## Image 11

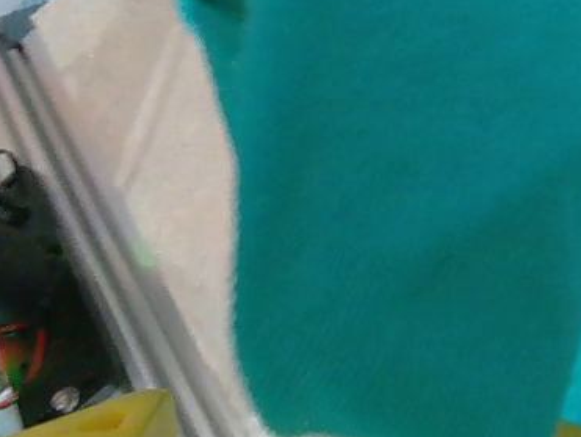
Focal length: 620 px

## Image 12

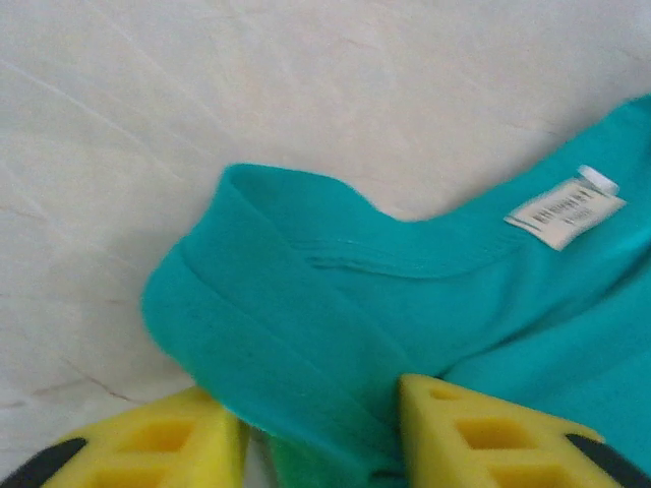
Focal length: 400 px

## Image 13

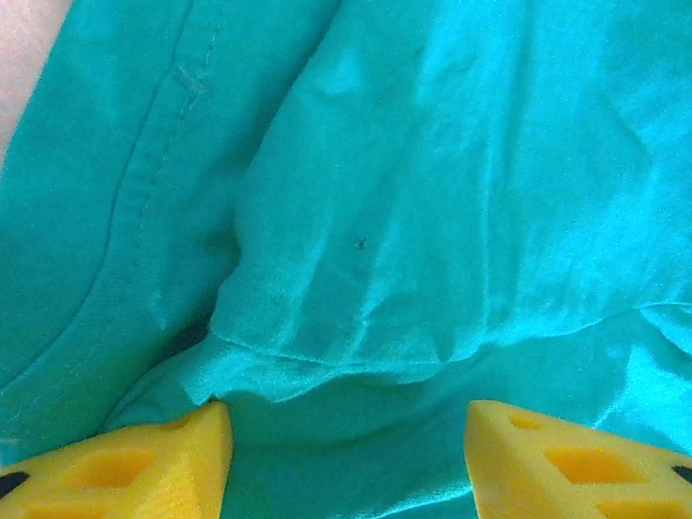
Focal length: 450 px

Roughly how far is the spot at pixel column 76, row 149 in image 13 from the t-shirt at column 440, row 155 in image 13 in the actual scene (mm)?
75 millimetres
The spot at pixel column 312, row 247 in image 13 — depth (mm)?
92 millimetres
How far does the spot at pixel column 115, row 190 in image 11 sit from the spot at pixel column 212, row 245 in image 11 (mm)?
96 millimetres
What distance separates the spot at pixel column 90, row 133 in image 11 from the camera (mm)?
448 millimetres
